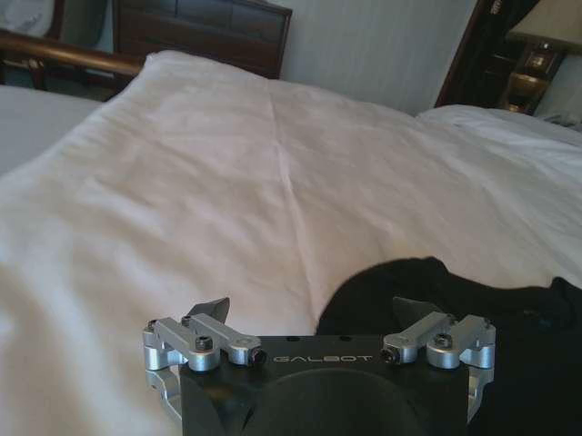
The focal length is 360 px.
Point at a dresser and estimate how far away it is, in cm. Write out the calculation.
Pixel: (241, 34)
Edges: (113, 14), (285, 42)
Span in the image = sqrt((285 - 113)^2 + (42 - 14)^2) = 174 px
True span ≈ 112.5 cm
Distance = focal length * true span / span in the image = 360 * 112.5 / 174 = 232.8 cm
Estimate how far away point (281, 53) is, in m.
2.556
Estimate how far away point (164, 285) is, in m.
0.256
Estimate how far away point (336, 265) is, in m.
0.311
